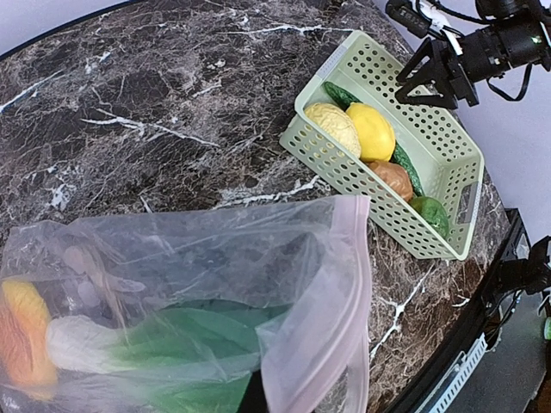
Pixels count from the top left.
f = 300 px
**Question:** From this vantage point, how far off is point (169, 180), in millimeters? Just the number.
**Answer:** 309

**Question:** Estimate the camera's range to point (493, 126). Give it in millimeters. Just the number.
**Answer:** 529

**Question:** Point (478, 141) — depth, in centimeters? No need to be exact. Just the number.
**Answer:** 58

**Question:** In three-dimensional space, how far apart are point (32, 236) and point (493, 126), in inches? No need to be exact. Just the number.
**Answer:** 34

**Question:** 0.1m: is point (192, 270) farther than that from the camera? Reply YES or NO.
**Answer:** YES

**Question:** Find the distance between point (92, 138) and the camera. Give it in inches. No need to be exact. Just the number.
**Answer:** 11

